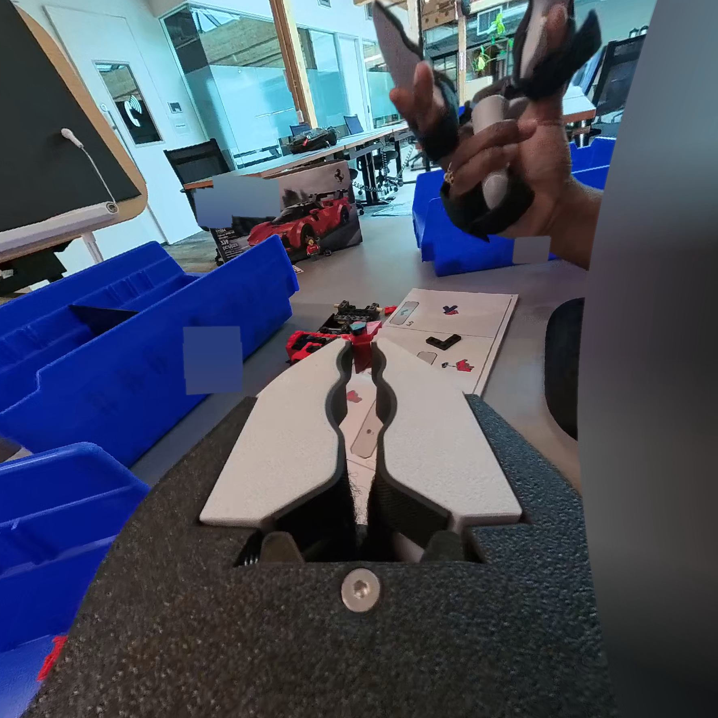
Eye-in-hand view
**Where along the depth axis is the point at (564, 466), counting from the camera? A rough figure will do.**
Somewhere near 19 cm.

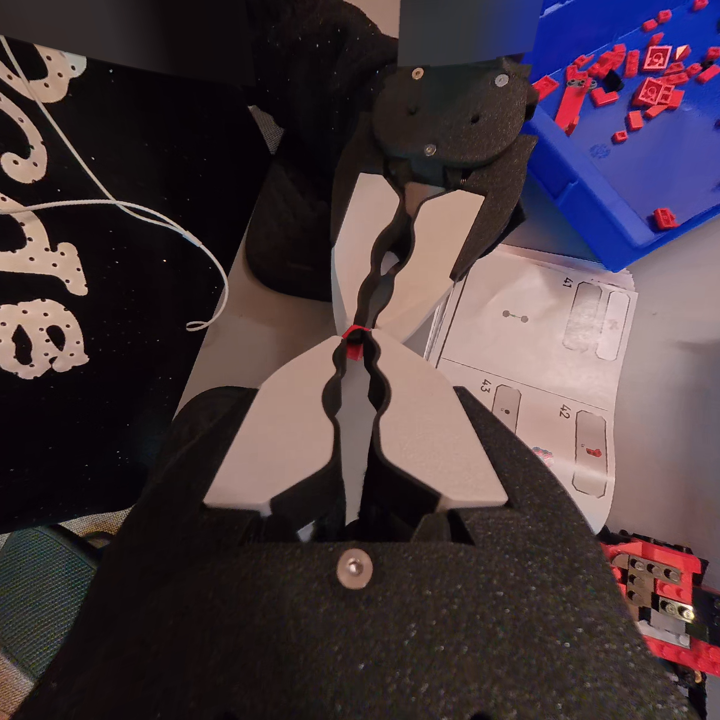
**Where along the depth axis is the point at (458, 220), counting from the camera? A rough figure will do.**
Somewhere near 14 cm.

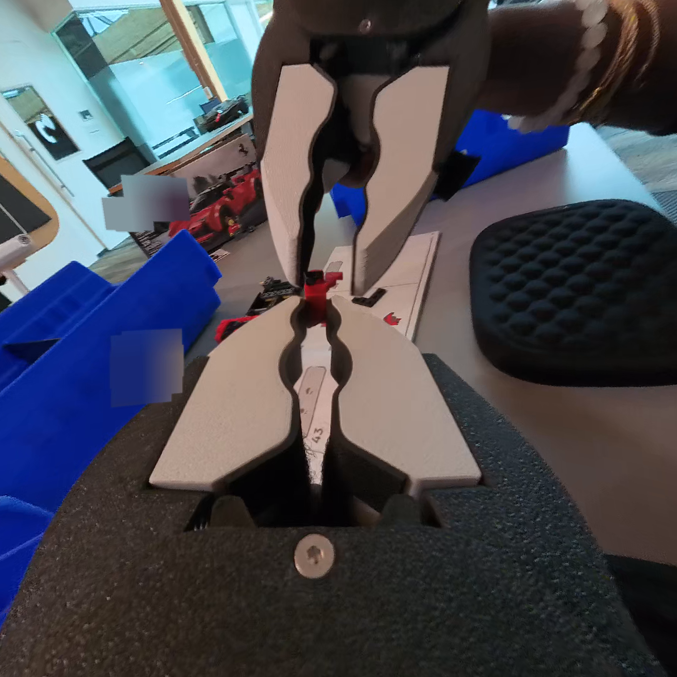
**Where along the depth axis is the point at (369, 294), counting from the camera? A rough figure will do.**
Somewhere near 32 cm.

